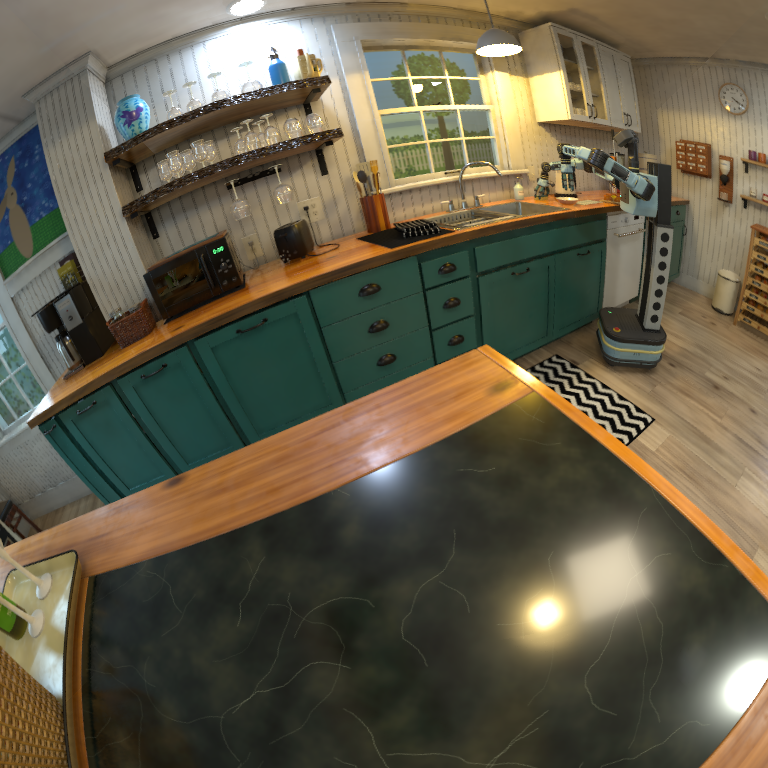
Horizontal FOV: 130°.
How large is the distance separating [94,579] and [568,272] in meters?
2.392

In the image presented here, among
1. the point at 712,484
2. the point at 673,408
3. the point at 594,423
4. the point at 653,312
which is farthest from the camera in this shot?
the point at 653,312

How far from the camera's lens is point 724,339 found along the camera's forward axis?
168.3cm

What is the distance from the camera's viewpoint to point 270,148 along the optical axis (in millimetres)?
1184

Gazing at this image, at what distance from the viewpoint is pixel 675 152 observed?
1.795m

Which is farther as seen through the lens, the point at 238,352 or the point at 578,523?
the point at 238,352

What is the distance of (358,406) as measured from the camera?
2.064 ft

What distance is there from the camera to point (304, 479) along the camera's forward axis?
0.508 metres

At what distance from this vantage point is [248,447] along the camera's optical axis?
596mm

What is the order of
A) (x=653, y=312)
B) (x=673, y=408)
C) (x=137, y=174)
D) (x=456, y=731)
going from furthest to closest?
(x=653, y=312) → (x=673, y=408) → (x=137, y=174) → (x=456, y=731)

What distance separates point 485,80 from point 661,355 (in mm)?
2184

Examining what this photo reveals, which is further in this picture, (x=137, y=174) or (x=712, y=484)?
(x=137, y=174)

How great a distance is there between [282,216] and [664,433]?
7.600 ft

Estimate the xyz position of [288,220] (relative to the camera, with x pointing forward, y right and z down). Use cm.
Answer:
(163.2, -51.7, -88.5)

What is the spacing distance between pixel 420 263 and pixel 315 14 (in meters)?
1.621

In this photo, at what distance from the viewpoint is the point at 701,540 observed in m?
0.257

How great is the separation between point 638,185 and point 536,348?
49.50 inches

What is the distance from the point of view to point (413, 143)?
1686 millimetres

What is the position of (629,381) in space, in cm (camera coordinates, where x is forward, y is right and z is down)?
(165.6, 147.3, -1.5)

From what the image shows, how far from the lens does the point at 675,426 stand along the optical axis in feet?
4.283

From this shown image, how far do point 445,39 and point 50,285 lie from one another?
2.734 meters

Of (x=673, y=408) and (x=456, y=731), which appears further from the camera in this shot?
(x=673, y=408)

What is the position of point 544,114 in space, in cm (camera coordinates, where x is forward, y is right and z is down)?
(167.7, 114.8, -192.7)
